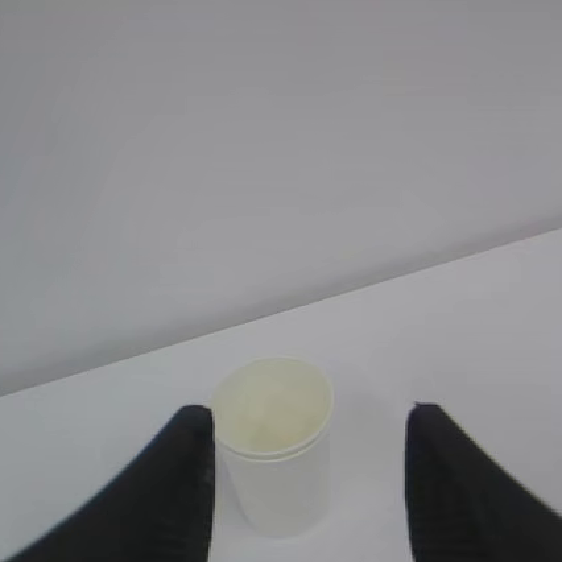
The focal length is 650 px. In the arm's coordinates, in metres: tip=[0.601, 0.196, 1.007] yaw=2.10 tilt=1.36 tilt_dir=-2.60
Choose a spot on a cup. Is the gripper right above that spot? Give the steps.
Cup: pixel (273, 405)
Going straight down, the gripper lands: below the picture
Error right in the picture ~ -0.028 m
Error up in the picture ~ 0.196 m
Picture right, in the arm's axes = (cos(yaw), sin(yaw)) = (cos(2.10), sin(2.10)) = (-0.505, 0.863)
Picture up, in the arm's axes = (-sin(yaw), cos(yaw)) = (-0.863, -0.505)
Move = error right * picture right + error up * picture up = -0.028 * (-0.505, 0.863) + 0.196 * (-0.863, -0.505) = (-0.155, -0.123) m
Target = tip + move = (0.601, 0.196) + (-0.155, -0.123) = (0.446, 0.073) m
Distance to move = sqrt((-0.155)**2 + (-0.123)**2) = 0.198 m
Lined up (within 0.02 m)? 0.198 >= 0.02, so no
